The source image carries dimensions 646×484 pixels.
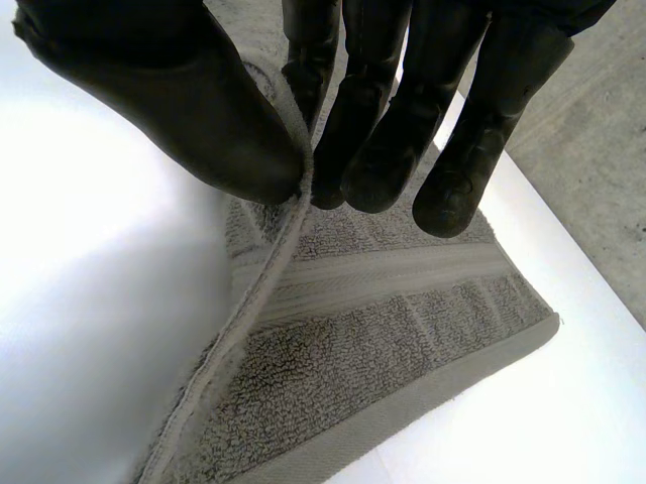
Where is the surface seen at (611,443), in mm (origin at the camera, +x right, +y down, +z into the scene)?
(235, 165, 317)

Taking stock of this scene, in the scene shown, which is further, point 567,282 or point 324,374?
point 567,282

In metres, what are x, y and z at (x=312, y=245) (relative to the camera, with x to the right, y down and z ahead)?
(-0.004, 0.004, 0.245)

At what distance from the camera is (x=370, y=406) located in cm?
20.3

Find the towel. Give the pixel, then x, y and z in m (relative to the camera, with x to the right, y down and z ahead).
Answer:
[393, 342], at (0.044, 0.062, 0.237)

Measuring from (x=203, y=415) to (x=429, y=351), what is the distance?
0.479 ft

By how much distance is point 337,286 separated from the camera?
23.7 centimetres

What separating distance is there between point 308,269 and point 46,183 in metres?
0.134

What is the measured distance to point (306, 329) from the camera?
208mm

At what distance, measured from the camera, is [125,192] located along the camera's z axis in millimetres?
186

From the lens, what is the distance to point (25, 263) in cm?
15.0

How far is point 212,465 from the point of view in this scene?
0.149 m

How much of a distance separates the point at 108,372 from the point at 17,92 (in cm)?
13.9

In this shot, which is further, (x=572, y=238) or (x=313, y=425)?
(x=572, y=238)

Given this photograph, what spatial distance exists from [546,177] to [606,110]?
11.8 cm

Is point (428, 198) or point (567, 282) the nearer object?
point (428, 198)

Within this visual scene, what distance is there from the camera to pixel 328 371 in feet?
0.657

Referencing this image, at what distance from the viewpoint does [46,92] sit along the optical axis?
0.192 metres
